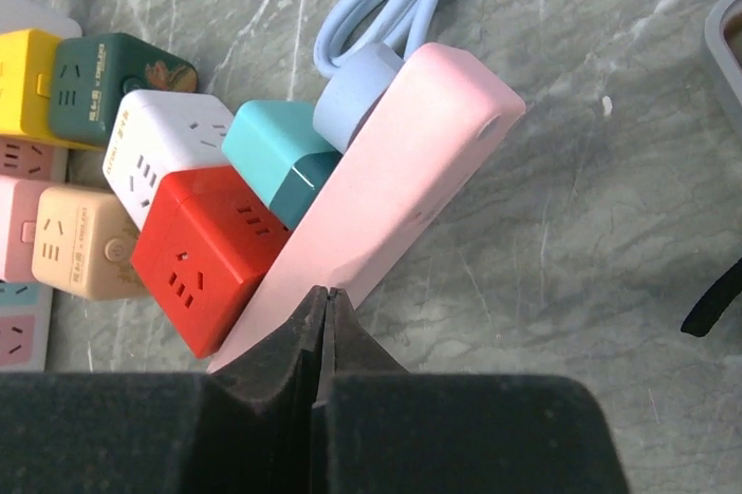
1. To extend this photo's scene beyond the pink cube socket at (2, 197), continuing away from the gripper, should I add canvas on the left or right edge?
left
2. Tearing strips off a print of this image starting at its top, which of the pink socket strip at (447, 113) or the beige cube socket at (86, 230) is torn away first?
the pink socket strip
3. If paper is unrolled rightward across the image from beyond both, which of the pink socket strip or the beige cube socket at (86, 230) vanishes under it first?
the beige cube socket
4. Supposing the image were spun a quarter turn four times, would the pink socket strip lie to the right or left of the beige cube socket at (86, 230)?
right
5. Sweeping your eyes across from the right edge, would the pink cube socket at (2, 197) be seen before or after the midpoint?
after
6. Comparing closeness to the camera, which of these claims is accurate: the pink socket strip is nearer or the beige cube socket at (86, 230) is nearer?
the pink socket strip is nearer
